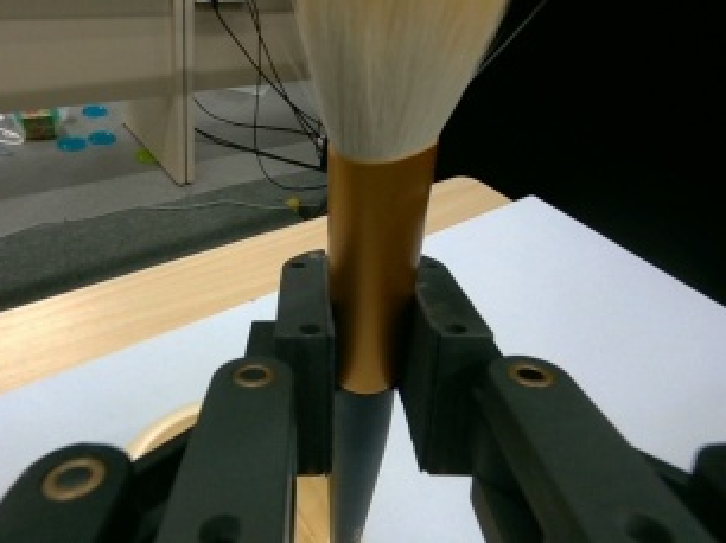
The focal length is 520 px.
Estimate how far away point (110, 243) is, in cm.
154.3
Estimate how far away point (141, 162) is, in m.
1.945
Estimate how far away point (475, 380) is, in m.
0.076
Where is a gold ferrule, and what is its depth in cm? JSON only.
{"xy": [378, 193], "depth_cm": 7.7}
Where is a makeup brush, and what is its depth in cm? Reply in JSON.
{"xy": [378, 112], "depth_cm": 6.9}
